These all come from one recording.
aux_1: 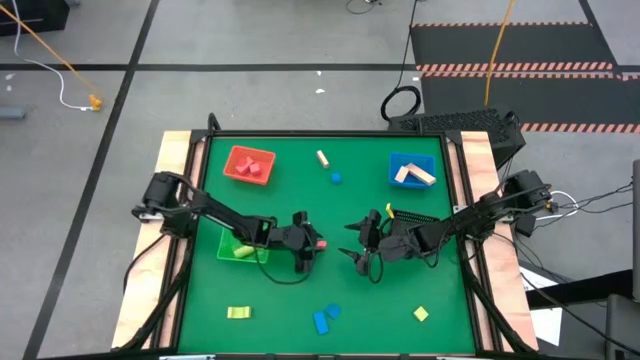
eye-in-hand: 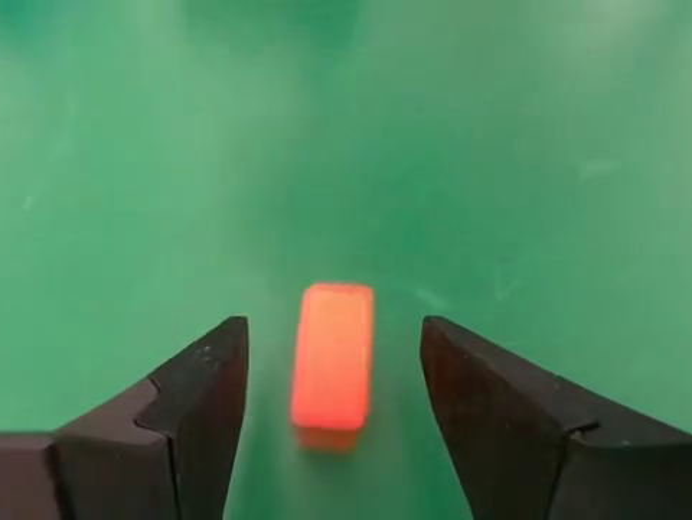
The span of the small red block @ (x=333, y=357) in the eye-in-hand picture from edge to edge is 1.7cm.
